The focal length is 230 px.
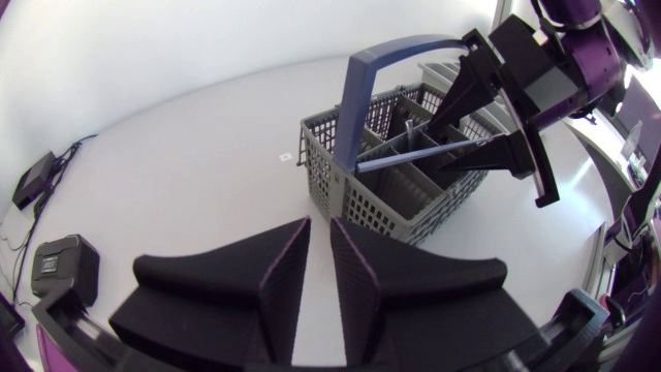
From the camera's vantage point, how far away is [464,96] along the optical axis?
163 mm

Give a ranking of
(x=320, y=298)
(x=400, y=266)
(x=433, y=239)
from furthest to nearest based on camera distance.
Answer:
1. (x=433, y=239)
2. (x=320, y=298)
3. (x=400, y=266)

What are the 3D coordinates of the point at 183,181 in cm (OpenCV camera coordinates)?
(-22.2, 2.0, 33.2)

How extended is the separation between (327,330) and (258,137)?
323 millimetres

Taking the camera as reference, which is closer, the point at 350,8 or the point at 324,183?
the point at 324,183

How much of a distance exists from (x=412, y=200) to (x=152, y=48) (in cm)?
65.6

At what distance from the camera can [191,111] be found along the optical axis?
48.4 centimetres

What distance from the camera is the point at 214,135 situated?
41.2 cm

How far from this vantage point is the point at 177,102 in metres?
0.519

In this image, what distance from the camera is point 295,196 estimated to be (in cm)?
31.5

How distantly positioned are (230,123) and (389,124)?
0.305 m

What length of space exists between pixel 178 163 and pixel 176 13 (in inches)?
15.43

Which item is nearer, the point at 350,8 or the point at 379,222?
the point at 379,222

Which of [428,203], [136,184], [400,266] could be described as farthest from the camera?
[136,184]

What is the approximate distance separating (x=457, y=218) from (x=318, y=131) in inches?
8.87

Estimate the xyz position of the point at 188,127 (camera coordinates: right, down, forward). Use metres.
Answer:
(-0.281, -0.088, 0.437)

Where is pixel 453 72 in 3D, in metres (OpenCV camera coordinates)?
(0.365, -0.263, 0.529)

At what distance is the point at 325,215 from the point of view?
0.926 ft

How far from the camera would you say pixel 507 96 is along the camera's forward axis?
128 millimetres

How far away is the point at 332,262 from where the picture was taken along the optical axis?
0.815 feet

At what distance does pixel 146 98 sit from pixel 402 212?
0.675 m

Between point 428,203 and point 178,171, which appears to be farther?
point 178,171

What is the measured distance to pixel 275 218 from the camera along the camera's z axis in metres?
0.290
